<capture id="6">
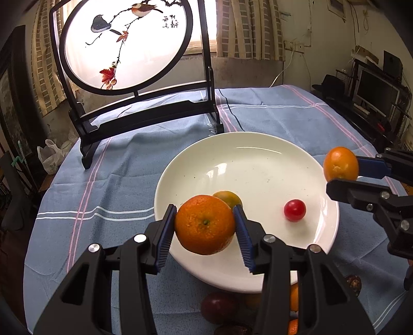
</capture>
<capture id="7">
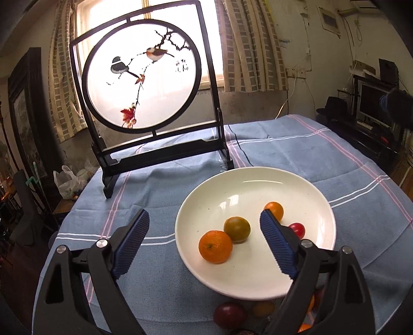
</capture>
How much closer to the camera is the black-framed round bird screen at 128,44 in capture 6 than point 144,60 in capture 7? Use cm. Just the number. 6.3
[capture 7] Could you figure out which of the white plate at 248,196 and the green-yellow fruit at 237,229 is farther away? white plate
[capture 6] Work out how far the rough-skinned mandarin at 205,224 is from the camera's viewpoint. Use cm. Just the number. 9.6
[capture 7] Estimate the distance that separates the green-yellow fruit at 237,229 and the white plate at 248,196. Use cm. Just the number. 10.4
